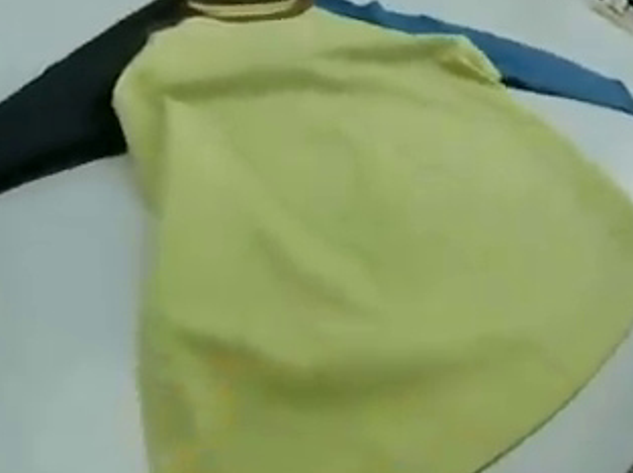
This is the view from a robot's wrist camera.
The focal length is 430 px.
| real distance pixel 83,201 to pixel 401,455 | 18 centimetres |
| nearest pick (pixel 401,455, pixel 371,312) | pixel 401,455 |
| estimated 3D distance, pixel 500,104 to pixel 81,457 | 34 centimetres |
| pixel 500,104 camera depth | 30 centimetres |
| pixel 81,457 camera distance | 11 centimetres |
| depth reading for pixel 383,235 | 19 centimetres |
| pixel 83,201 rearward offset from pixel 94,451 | 7 centimetres |
